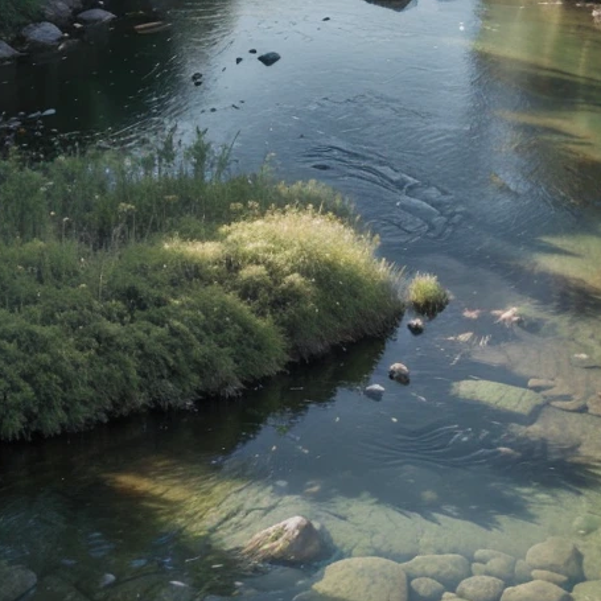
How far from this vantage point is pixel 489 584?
381 inches

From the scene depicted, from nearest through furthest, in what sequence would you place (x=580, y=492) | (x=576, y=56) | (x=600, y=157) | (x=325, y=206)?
1. (x=580, y=492)
2. (x=325, y=206)
3. (x=600, y=157)
4. (x=576, y=56)

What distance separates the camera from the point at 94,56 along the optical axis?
83.9 ft

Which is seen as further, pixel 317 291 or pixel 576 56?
pixel 576 56

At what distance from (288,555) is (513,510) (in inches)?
100

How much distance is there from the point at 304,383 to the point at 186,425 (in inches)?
72.3

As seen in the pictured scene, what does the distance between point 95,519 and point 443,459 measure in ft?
13.3

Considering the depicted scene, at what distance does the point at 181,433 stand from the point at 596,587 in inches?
197

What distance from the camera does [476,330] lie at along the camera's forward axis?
14498 millimetres

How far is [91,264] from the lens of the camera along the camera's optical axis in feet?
43.1

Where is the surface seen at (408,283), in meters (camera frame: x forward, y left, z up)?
(15.57, -1.65, 0.29)

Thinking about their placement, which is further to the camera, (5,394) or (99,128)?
(99,128)

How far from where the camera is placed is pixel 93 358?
1206cm

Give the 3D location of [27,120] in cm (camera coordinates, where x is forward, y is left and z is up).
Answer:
(2126, 611, 402)

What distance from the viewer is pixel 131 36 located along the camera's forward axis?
2707cm

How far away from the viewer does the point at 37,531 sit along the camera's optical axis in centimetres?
1012

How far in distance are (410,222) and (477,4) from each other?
15.5 m

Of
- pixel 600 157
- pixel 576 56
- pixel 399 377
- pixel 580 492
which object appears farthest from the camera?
pixel 576 56

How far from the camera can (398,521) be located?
1062cm

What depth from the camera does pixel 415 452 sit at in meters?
11.9

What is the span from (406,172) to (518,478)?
365 inches

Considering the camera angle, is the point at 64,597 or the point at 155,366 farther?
the point at 155,366

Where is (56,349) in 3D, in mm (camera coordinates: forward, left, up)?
(11754, 2972, -593)
